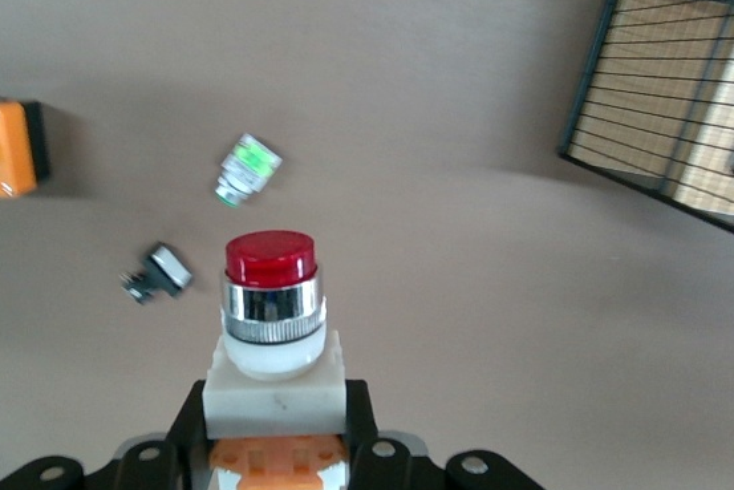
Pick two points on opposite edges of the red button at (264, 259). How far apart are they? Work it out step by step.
Real size ≈ 2.2 cm
Opposite edges: (227, 259), (315, 259)
Size in the image = 315 - 227 = 88 px
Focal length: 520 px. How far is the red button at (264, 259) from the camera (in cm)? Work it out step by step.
Depth = focal length * real size / size in the image = 520 * 2.2 / 88 = 13.0 cm
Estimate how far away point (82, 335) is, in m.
0.554
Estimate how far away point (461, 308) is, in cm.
53.8
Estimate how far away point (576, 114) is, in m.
0.473
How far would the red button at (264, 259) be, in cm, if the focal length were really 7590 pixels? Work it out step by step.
Depth = focal length * real size / size in the image = 7590 * 2.2 / 88 = 189.8 cm
